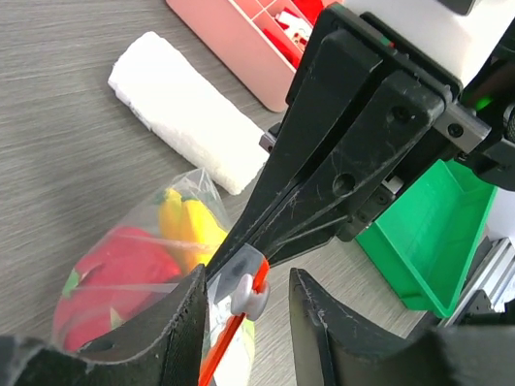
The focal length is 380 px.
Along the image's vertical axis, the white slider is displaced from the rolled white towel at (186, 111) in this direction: down.
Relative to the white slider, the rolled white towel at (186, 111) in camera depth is farther.
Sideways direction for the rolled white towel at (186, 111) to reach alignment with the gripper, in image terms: right.
